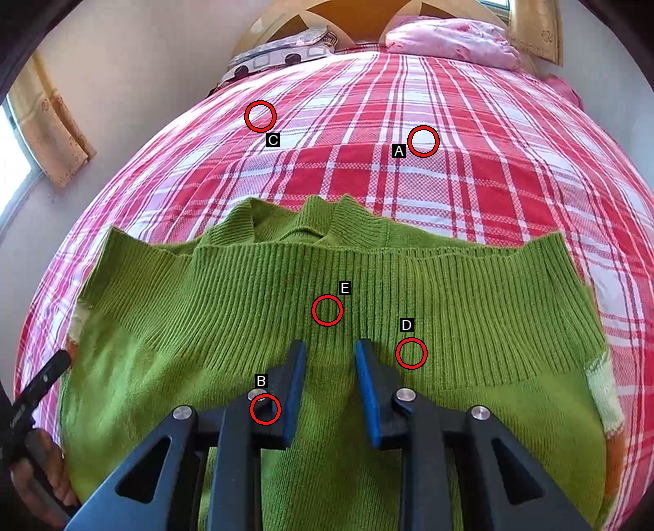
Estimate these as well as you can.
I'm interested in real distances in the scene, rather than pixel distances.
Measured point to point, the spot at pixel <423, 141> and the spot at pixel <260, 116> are 30.9 cm apart.
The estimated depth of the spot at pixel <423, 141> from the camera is 21.8 cm.
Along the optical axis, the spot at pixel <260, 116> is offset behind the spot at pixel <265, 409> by 30.0 cm.
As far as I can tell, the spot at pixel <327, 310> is 12.8 cm from the camera.
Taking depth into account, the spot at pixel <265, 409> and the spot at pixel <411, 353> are 7.1 cm apart.
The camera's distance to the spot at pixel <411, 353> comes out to 11.0 cm.
